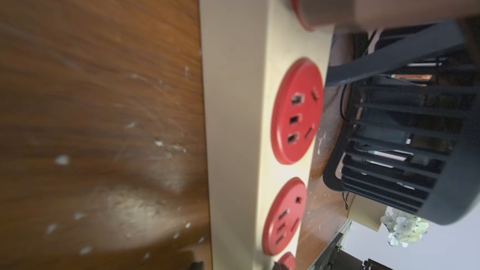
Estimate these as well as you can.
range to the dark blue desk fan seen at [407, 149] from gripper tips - 0.116 m
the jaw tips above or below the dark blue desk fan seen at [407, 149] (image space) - below
